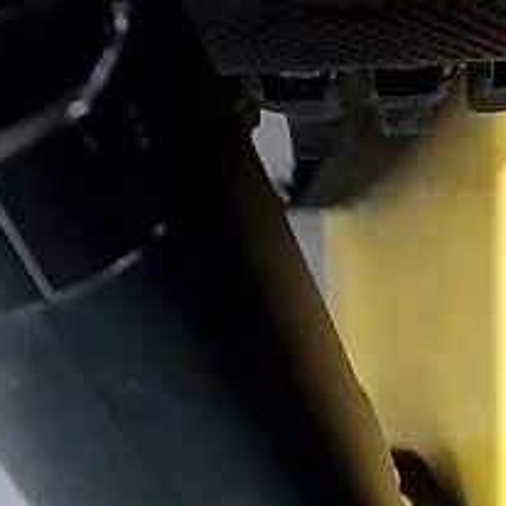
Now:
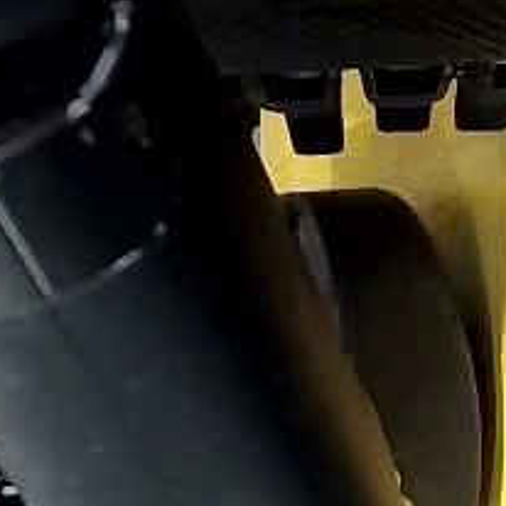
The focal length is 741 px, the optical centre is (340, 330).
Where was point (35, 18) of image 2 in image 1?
on the gripper
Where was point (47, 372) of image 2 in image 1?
on the gripper
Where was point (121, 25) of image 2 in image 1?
on the gripper
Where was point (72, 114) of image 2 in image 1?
on the gripper
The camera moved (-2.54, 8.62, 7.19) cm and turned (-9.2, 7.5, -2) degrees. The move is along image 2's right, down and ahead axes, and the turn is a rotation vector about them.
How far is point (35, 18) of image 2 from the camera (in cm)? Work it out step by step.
In image 1: it moves with the camera, so can't triangulate
Depth by eye ≈ 4.9 cm
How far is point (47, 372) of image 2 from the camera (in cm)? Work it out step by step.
In image 1: it moves with the camera, so can't triangulate
Depth by eye ≈ 5.3 cm
